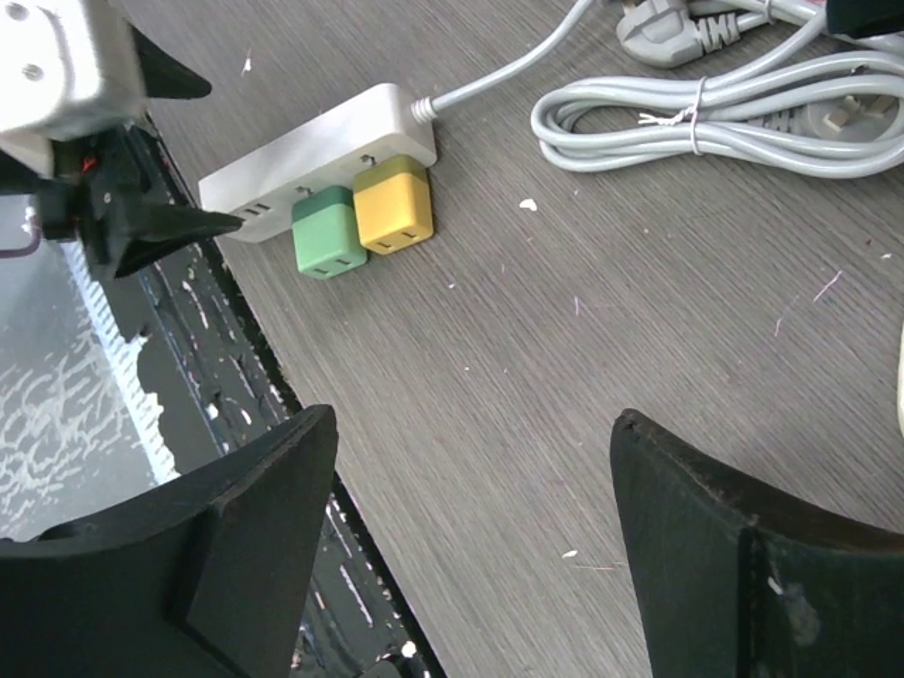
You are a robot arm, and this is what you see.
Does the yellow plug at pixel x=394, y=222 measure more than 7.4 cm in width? no
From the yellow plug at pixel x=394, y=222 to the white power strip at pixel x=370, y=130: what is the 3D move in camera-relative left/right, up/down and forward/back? left: 1.2 cm / up: 4.8 cm / back: 1.2 cm
